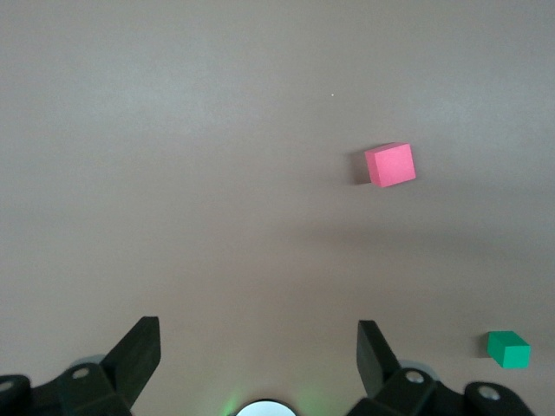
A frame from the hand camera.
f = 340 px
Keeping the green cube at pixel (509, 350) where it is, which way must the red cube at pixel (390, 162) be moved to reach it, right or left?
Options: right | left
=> right
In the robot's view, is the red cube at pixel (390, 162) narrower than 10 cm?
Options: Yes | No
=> Yes
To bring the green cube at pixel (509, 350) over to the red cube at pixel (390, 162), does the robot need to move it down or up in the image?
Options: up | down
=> up
